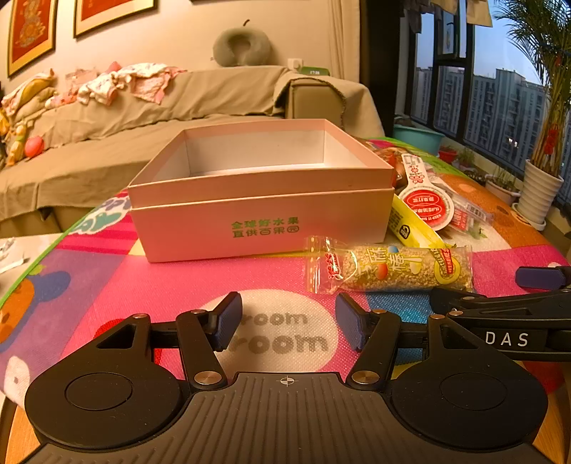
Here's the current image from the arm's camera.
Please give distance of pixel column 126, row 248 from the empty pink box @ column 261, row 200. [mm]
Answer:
135 mm
